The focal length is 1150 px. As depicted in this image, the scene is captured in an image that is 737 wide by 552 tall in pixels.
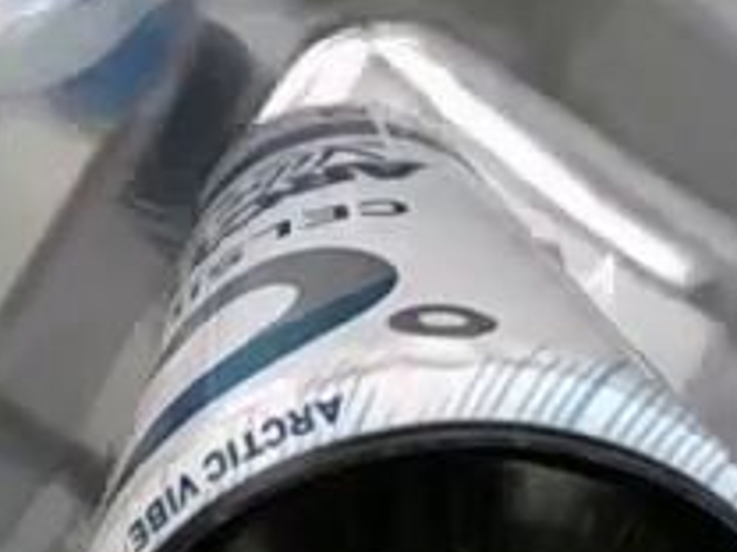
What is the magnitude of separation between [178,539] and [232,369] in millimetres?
19

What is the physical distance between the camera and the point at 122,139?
275mm

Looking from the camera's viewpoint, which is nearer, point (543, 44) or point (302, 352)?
point (302, 352)

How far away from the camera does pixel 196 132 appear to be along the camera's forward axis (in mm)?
276

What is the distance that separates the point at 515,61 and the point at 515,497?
214mm

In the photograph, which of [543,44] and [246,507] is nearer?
[246,507]

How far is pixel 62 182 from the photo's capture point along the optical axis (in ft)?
0.904

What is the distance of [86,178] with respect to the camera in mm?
276

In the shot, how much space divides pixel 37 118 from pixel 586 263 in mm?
136

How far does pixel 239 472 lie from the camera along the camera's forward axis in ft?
0.246

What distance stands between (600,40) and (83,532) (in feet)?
0.569

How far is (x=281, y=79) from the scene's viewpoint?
0.906 feet

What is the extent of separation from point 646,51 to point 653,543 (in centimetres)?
21.9

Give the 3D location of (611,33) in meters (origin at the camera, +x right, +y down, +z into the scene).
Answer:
(0.056, -0.056, 0.279)

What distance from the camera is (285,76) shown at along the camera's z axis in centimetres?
27.6

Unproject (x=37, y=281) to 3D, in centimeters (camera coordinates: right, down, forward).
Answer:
(-8.1, 0.1, 27.7)

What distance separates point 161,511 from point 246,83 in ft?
0.685

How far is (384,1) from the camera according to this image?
0.906 feet

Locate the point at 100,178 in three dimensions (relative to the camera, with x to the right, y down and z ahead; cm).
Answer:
(-6.4, -2.3, 27.6)

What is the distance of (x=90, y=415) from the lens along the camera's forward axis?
280 mm
